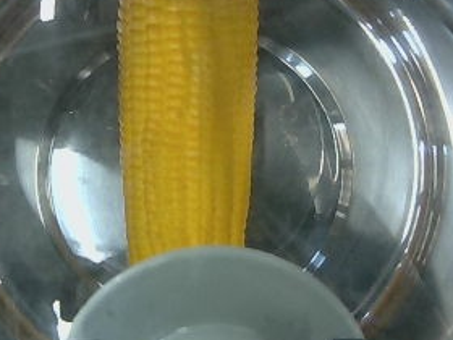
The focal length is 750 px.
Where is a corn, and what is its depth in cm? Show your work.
Location: (190, 8)
Endpoints: (120, 105), (253, 105)
Apparent span = 253 - 120 = 133 px
Physical span ≈ 4.8 cm
Depth = focal length · physical span / apparent span = 750 · 4.8 / 133 = 27.1 cm
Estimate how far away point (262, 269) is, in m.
0.16
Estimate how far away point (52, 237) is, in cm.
31.6
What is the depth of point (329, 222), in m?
0.33
